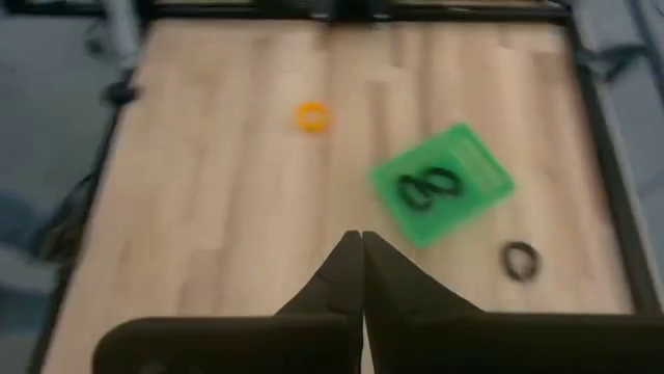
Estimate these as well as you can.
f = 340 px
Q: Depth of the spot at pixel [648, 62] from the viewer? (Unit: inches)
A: 21.1
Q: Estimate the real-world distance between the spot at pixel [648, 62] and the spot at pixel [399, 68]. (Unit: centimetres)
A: 39.8
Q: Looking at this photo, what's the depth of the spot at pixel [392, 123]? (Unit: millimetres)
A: 517
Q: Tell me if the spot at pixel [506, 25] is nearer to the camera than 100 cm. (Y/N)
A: Y
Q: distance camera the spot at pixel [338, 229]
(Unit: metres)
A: 0.461
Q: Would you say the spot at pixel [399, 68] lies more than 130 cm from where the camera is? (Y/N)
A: N
